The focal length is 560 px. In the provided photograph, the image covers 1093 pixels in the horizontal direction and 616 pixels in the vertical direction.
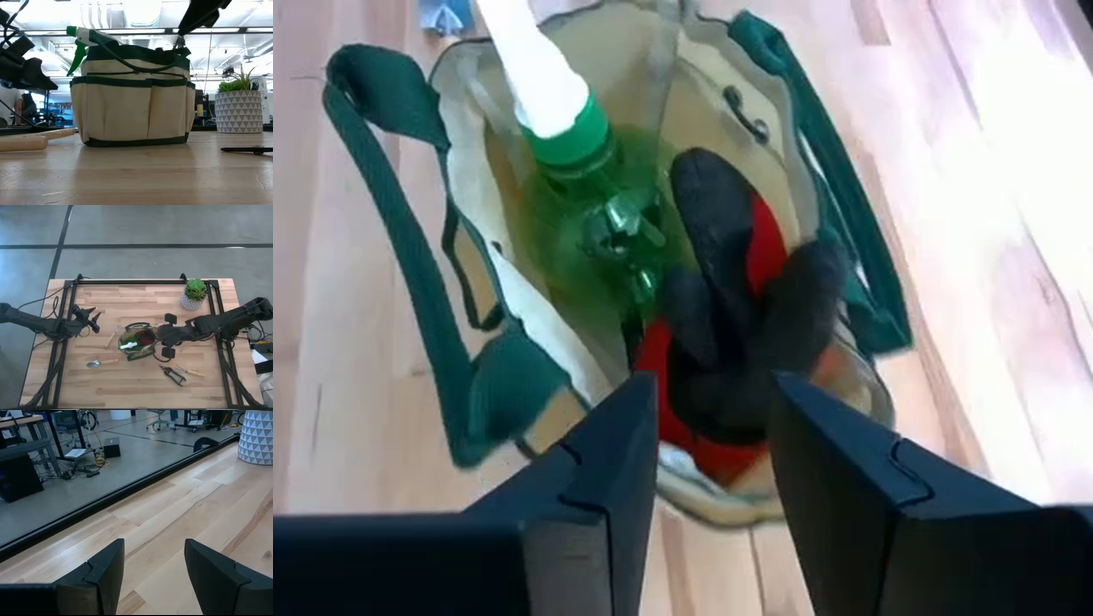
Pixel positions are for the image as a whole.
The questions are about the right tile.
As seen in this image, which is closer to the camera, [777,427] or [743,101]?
[777,427]

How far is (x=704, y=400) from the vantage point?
0.177 meters

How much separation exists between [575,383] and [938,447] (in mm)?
237

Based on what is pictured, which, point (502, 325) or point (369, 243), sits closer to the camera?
point (502, 325)

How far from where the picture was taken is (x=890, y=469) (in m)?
0.068

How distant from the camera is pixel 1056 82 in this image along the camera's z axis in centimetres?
42.9

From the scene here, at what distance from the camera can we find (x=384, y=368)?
0.935 feet

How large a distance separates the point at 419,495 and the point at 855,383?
0.215 meters

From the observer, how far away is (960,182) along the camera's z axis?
0.383 metres

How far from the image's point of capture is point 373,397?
0.915 feet

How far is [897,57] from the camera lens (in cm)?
41.7

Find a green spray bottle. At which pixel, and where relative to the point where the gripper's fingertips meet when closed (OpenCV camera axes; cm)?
(574, 163), offset (-4.8, -7.2, 9.5)

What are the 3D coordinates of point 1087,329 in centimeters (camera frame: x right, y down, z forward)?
(25.5, 1.4, 35.4)

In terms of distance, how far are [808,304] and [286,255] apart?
0.289 metres

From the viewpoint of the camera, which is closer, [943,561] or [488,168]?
[943,561]

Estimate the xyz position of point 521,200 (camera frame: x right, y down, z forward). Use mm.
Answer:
(-65, -43, 222)

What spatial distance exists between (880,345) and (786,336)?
0.045 m

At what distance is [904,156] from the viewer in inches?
15.11
